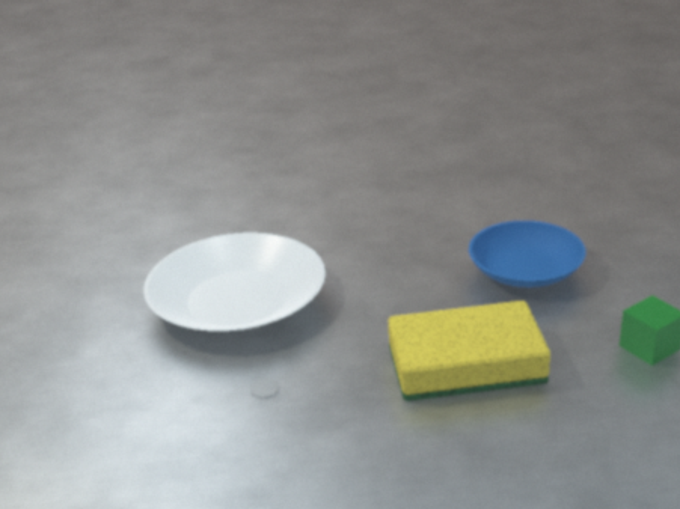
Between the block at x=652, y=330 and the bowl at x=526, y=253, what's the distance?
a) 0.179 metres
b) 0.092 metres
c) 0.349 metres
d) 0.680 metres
a
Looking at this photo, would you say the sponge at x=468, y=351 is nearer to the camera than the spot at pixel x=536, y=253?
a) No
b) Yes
b
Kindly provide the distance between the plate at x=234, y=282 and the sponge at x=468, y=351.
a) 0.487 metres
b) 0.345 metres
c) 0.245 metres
c
